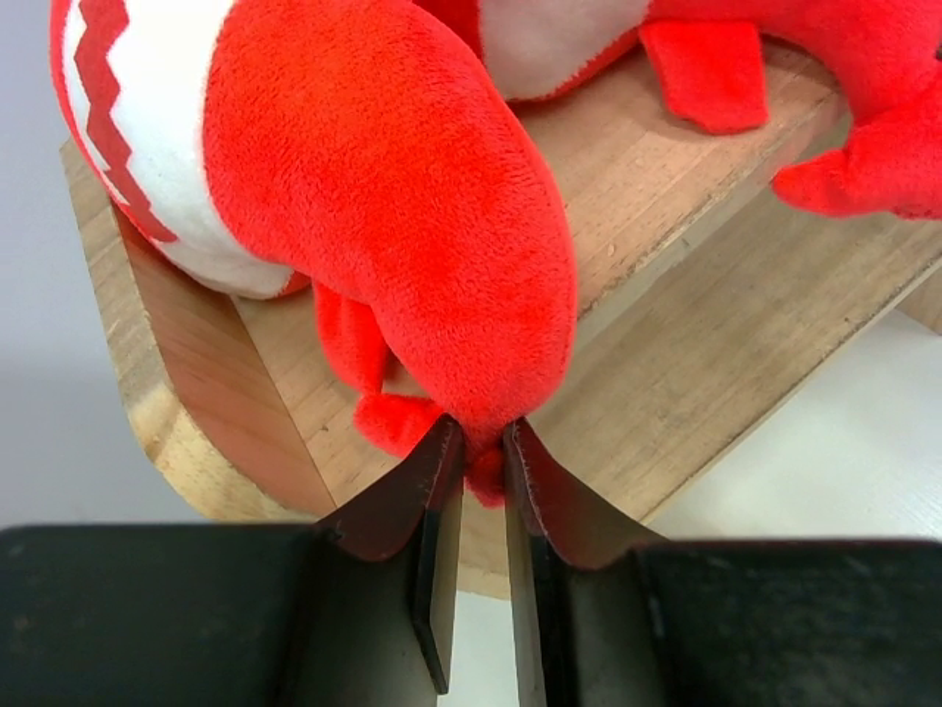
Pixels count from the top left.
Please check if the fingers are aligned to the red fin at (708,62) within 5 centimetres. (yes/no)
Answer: No
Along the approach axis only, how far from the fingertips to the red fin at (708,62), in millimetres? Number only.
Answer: 84
